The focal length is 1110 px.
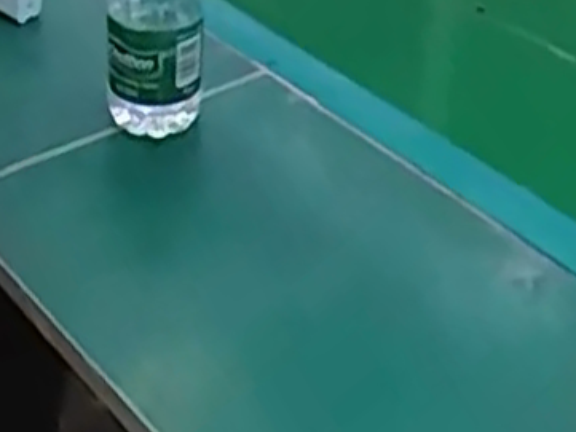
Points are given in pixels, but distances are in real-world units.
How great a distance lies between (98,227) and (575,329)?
0.308 m

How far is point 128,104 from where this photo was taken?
0.704 m

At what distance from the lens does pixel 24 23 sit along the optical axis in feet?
2.757

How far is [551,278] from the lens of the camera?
0.643m

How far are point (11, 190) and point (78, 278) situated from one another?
0.097 meters

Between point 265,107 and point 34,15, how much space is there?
0.213 metres

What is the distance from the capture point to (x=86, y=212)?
0.730 meters

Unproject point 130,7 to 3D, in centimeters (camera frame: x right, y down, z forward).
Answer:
(-10.2, -13.5, 70.6)

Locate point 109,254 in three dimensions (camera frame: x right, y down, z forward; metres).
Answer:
(-0.122, 0.026, 0.754)

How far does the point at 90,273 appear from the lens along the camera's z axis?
751 millimetres

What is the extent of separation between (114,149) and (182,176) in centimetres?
6.3

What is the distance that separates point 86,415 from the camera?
1.283 meters

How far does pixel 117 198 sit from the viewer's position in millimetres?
738

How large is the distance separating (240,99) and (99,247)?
14.0 centimetres

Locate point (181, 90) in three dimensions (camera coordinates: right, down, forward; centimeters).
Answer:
(-6.7, -7.9, 68.9)

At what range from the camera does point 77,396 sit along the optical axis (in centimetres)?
127.2

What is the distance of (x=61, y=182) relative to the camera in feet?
2.301
